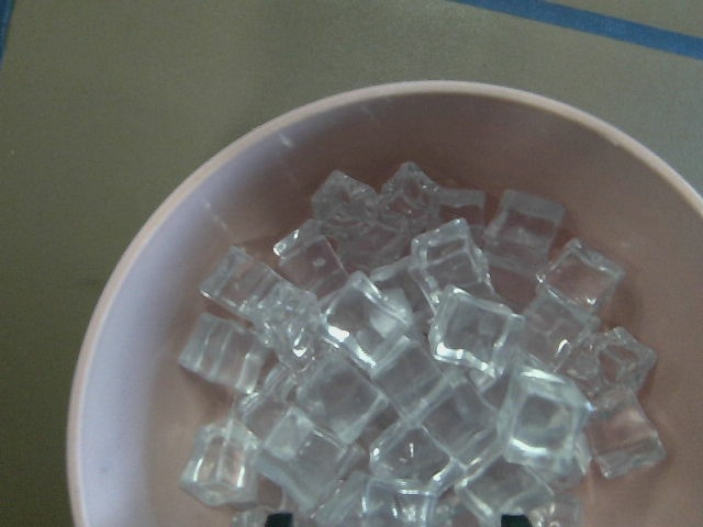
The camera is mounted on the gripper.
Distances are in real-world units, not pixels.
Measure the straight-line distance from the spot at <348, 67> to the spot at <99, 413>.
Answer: 179 mm
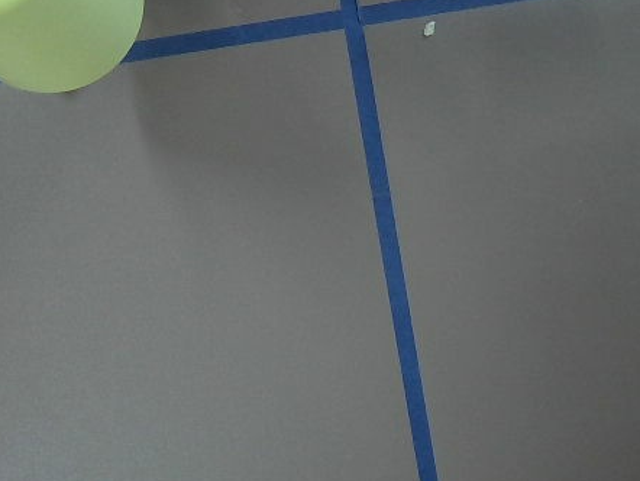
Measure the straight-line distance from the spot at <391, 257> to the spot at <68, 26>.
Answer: 195 mm
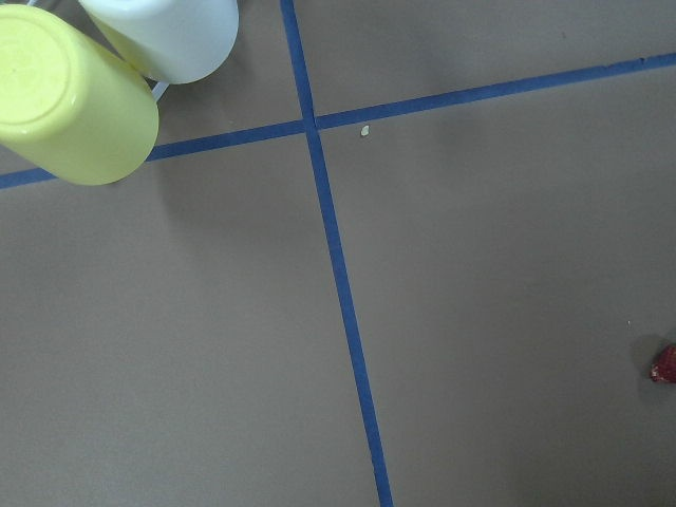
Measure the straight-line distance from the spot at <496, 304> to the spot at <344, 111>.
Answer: 185 mm
